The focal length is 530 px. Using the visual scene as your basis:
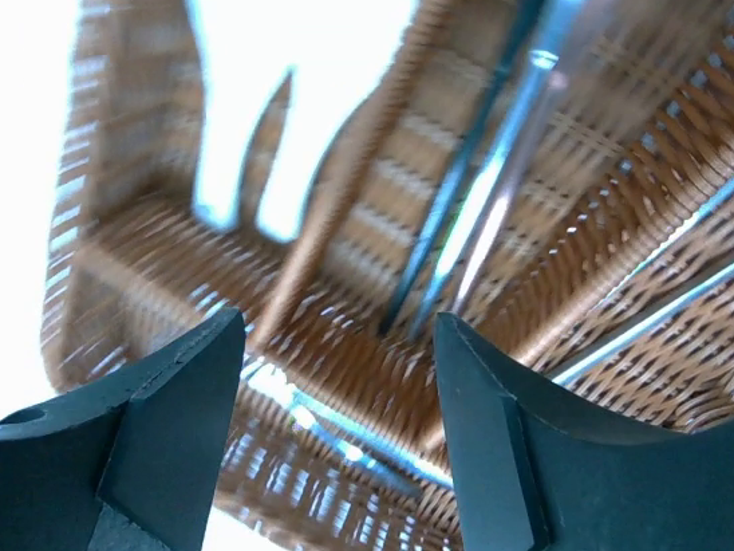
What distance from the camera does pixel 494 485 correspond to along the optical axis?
8.6cm

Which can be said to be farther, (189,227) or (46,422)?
(189,227)

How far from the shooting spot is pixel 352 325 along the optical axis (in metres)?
0.257

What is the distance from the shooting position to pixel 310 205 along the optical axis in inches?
9.39

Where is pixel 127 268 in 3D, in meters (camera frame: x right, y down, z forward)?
(-0.102, -0.003, 0.221)

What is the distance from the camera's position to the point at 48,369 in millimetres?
273

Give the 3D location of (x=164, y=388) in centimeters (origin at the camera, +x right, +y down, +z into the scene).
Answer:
(-3.5, 1.9, 9.1)

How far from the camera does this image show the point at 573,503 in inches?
2.24

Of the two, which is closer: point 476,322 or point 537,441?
point 537,441

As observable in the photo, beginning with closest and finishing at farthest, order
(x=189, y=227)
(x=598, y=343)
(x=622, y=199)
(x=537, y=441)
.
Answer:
(x=537, y=441)
(x=622, y=199)
(x=598, y=343)
(x=189, y=227)

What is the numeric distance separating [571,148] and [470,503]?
13.9 cm

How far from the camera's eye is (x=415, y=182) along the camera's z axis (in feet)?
0.721

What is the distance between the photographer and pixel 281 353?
0.225 meters

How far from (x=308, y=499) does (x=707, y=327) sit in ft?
0.740

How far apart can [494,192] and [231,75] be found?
0.115 meters

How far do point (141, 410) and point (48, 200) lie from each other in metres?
0.166

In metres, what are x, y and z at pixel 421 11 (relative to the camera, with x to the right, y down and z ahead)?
(0.014, -0.069, 0.135)

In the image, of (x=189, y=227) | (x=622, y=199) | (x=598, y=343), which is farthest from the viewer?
(x=189, y=227)

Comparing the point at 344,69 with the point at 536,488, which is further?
the point at 344,69

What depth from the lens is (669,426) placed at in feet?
0.782

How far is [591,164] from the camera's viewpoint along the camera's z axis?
0.195 metres

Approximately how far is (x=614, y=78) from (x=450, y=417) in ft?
0.429

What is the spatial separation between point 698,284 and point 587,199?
0.056m
